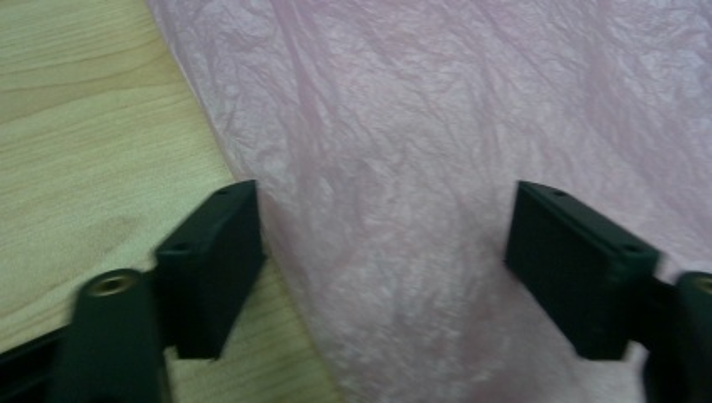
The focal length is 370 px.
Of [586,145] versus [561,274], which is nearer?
[561,274]

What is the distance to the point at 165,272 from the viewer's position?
0.207 ft

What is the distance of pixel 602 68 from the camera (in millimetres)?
129

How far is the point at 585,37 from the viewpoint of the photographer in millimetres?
134

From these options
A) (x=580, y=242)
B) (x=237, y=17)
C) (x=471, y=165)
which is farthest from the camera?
(x=237, y=17)

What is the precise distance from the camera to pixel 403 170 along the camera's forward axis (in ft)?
0.37

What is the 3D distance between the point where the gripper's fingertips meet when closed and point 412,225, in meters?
0.01

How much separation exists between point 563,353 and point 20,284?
14.8 cm

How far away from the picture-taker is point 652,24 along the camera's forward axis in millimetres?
137

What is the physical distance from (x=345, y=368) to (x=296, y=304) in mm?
21

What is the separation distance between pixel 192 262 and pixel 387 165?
0.07 m

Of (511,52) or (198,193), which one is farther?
(511,52)

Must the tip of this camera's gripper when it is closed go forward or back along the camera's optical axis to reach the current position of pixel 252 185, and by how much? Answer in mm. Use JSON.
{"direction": "back", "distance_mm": 25}

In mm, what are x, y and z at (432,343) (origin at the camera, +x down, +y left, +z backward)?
(37, -20, -95)

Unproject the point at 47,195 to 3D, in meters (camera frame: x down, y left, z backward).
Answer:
(-0.002, 0.094, -0.111)

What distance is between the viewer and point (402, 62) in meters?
0.13

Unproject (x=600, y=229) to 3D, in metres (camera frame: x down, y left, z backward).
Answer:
(0.005, -0.045, -0.066)

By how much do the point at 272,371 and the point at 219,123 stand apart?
3.08 inches

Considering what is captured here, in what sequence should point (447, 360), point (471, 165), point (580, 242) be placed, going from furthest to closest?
point (471, 165), point (447, 360), point (580, 242)

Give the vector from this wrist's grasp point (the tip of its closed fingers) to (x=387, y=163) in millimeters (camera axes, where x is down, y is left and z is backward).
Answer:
(-14, 0, -3)

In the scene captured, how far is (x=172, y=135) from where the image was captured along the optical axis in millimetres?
118

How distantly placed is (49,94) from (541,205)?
15.7 cm

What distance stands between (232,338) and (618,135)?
134 millimetres

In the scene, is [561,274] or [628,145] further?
[628,145]

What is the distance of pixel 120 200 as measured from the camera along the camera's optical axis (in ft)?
0.36

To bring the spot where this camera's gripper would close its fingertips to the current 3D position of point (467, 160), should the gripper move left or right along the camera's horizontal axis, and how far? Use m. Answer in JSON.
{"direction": "right", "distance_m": 0.025}

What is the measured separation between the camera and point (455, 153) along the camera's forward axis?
0.12m
